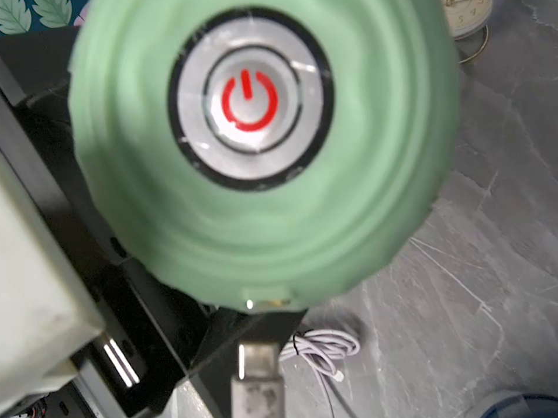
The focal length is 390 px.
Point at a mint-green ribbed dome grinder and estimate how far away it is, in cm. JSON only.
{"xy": [263, 59], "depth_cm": 7.2}
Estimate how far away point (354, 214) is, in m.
0.074
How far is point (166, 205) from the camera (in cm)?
8.0
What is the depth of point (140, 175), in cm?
7.9
